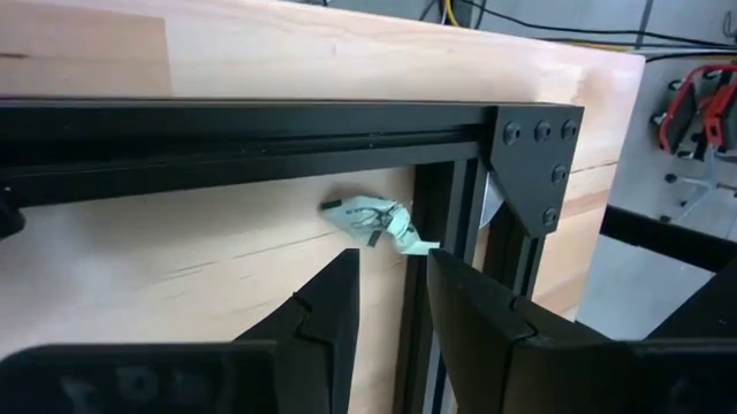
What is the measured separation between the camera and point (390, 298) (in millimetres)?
170

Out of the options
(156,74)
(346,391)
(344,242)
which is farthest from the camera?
(344,242)

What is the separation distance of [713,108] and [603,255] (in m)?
1.05

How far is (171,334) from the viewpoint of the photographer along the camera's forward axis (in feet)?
0.38

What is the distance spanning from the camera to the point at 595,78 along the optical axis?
21.1cm

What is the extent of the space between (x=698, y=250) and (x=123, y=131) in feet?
3.45

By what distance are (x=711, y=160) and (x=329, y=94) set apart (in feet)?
10.70

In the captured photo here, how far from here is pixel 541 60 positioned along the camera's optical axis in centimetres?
17.8

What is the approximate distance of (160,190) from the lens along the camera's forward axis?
87mm

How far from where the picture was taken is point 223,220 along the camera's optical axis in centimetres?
11.6

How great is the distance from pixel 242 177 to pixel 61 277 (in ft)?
0.18

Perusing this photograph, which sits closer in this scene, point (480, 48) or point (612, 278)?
point (480, 48)

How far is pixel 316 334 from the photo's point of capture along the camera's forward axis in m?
0.06

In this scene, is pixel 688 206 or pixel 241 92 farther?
pixel 688 206

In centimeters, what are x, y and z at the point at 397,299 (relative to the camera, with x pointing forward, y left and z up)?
(17.3, -1.5, -4.4)

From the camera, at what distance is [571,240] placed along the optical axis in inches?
10.08

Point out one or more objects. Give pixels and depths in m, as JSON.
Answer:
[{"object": "crumpled packet", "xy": [380, 221], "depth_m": 0.135}]

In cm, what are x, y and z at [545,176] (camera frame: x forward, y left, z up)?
(16.8, -8.1, 1.3)
